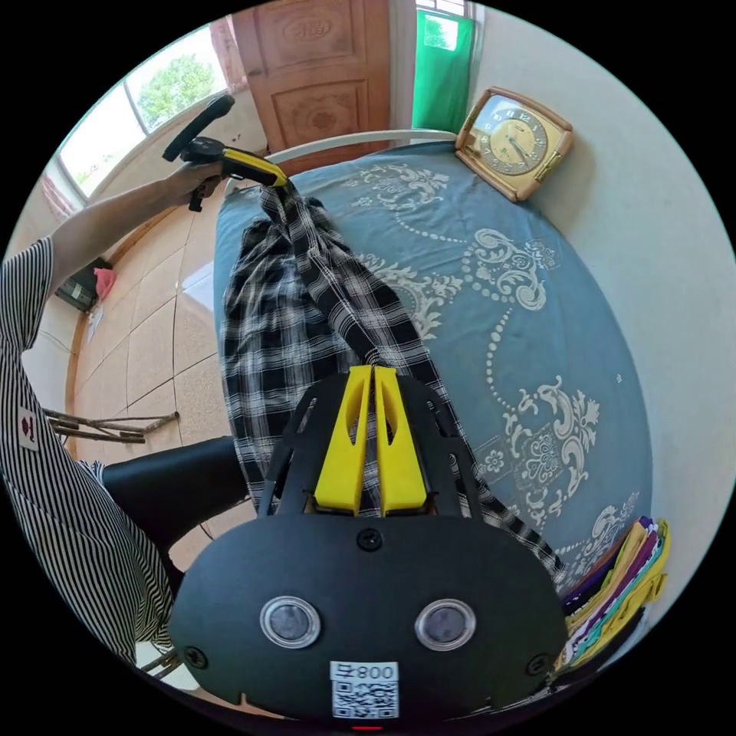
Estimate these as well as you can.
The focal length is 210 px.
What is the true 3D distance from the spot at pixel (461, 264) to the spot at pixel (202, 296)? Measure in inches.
The segment joining the spot at pixel (461, 264) and the spot at pixel (202, 296) has a length of 52.3 inches.
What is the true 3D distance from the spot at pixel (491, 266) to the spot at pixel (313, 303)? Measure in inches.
The segment joining the spot at pixel (491, 266) and the spot at pixel (313, 303) has a length of 13.5 inches.
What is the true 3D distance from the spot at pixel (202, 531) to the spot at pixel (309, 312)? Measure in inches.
The segment joining the spot at pixel (202, 531) and the spot at pixel (309, 312) has a length of 47.3 inches.
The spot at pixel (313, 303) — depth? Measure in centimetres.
Measured from the camera, the spot at pixel (313, 303) is 32.5 centimetres away.
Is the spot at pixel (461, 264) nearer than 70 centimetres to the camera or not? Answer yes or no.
yes
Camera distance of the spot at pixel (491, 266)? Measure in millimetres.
The camera sees the spot at pixel (491, 266) at a depth of 348 millimetres.
